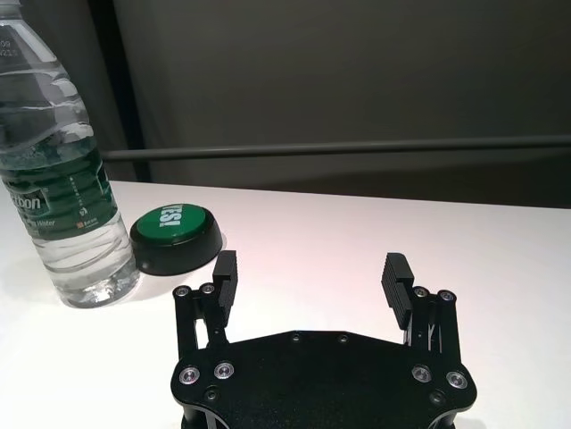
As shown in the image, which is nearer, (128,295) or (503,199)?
(128,295)

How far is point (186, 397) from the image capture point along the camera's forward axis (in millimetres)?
96

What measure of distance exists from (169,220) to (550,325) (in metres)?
0.311

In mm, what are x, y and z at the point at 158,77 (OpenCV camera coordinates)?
(-320, -349, 866)

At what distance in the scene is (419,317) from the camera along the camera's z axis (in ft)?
0.447

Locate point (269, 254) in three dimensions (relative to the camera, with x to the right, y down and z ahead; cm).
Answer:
(-1.7, 3.4, 33.4)

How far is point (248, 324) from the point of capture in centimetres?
25.8

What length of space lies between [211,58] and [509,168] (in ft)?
2.595

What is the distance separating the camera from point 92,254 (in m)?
0.260

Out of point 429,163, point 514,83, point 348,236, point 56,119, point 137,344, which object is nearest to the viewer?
point 56,119

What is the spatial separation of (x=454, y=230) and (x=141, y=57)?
0.825 m

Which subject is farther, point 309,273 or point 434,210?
point 434,210

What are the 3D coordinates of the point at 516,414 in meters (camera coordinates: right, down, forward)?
(0.126, 0.108, 0.192)

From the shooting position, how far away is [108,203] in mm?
260

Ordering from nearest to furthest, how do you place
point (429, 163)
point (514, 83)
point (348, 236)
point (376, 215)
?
point (348, 236) < point (376, 215) < point (514, 83) < point (429, 163)

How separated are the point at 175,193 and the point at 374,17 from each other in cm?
60.4

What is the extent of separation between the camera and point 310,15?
2.517 feet

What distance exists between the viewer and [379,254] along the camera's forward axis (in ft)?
1.070

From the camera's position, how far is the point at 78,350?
9.60 inches

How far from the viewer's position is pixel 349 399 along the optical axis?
0.313ft

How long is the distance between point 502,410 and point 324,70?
0.776 meters

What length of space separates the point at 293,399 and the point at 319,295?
0.189m

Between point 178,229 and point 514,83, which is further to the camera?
point 514,83
